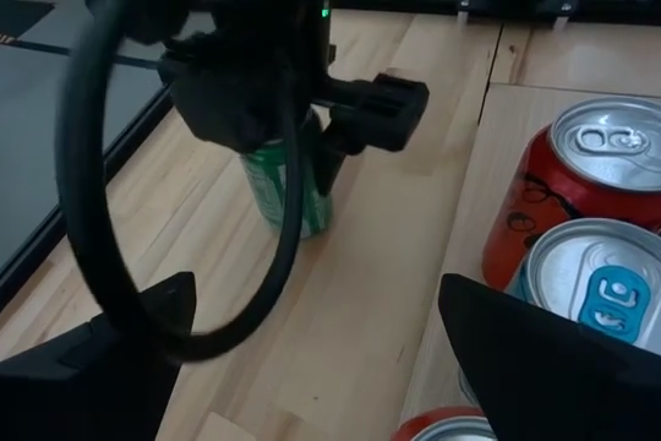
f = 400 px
A helper must lay a rope straight from the camera to one object. Which requires the longest rope, the red can @ <596, 164> or the green can @ <265, 161>?
the green can
Counting items across the picture from one side, which side, right or left, should you count from for the green can @ <265, 161> to be counted before the red can @ <596, 164>?
left
Suppose the lens faces south horizontally: is the red can @ <596, 164> more to the east or west of the image centre?
west
With pixel rows counted downward from the top edge, which has the smaller row number, the red can @ <596, 164> or the blue-topped can @ <596, 267>?
the red can
If the image were displayed upside down on a monitor, which of the red can @ <596, 164> or the blue-topped can @ <596, 267> would a viewer see further up the screen?
the blue-topped can
Within the frame, could more equal-width items be lined up side by side to the left of the blue-topped can @ <596, 267> than to its right?
yes
